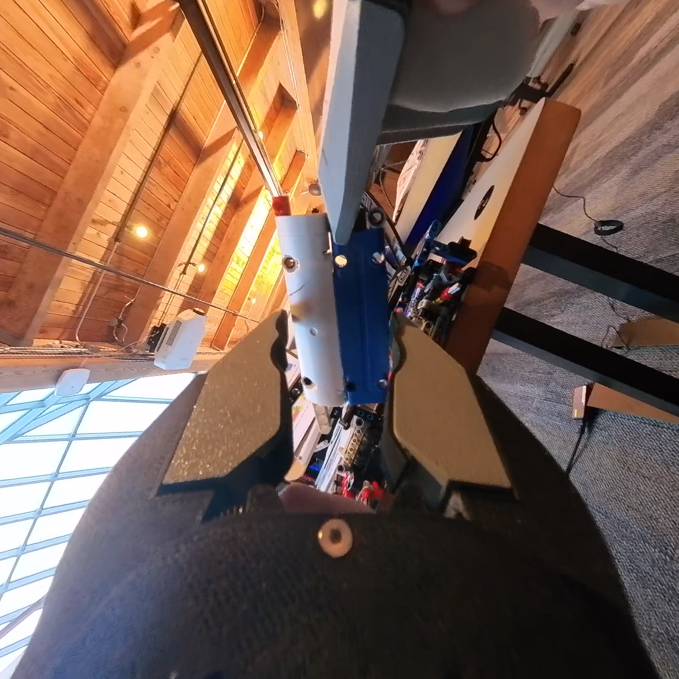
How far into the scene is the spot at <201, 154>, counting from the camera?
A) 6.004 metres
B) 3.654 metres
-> B
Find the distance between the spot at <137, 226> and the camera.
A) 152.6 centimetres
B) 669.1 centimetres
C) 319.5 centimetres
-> C
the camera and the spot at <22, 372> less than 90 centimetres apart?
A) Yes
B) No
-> B
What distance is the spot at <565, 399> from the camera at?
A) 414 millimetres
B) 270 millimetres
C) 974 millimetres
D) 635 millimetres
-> C
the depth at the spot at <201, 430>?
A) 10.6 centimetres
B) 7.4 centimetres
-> B
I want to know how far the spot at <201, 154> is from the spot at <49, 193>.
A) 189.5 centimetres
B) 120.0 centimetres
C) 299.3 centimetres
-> A
